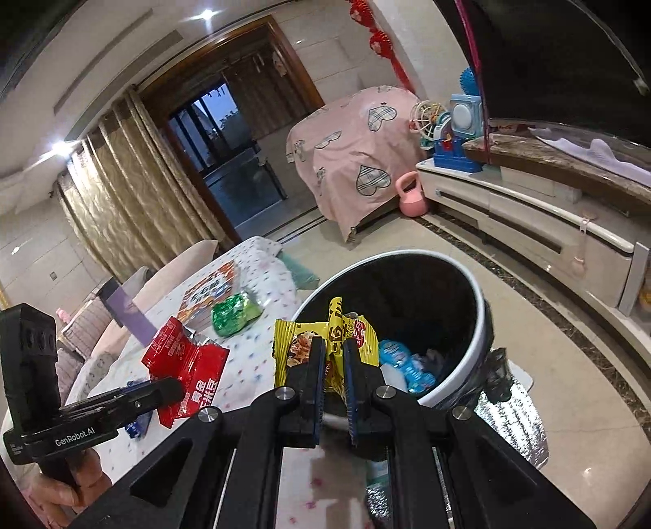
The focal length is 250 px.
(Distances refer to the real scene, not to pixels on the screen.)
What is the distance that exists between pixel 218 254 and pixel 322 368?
2381mm

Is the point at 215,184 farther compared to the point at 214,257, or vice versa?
the point at 215,184

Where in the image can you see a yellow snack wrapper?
(326,337)

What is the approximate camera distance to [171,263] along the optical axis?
6.186 feet

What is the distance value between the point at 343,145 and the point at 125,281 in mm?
2719

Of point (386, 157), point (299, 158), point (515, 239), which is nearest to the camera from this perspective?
point (515, 239)

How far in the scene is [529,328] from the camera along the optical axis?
58.6cm

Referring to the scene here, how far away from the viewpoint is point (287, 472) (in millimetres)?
163

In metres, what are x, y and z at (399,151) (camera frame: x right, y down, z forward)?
(0.395, -0.732, 1.265)

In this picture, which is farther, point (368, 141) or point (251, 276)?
point (368, 141)

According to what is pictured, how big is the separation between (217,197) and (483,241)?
3.61 metres

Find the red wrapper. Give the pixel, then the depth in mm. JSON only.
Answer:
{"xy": [186, 362], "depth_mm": 164}

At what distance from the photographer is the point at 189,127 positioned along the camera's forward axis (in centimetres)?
284.8

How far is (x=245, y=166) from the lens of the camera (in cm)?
332.6

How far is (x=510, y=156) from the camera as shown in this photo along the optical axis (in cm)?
56.0

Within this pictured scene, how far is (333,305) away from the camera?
14.7 cm

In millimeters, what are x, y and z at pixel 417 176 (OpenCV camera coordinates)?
(512, -607, 1333)

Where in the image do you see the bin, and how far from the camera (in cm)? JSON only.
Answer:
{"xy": [482, 326], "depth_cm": 15.9}

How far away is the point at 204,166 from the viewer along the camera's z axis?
10.503ft

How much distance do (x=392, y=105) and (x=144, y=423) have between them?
5.545 ft
